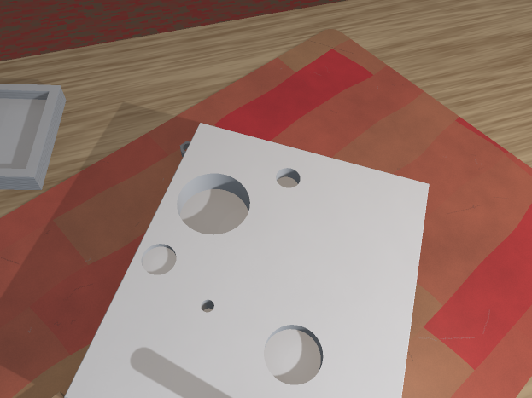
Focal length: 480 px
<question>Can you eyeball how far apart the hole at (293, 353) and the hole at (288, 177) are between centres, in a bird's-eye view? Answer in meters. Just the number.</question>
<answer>0.127</answer>
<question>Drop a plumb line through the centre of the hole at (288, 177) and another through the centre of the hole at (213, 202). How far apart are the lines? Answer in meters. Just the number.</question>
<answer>0.058</answer>
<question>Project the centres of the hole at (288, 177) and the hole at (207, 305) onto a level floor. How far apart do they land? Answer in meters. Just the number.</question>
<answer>0.112</answer>
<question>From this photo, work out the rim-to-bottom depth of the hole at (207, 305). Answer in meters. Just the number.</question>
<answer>0.015</answer>
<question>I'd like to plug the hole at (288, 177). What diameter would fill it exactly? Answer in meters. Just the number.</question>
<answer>0.018</answer>
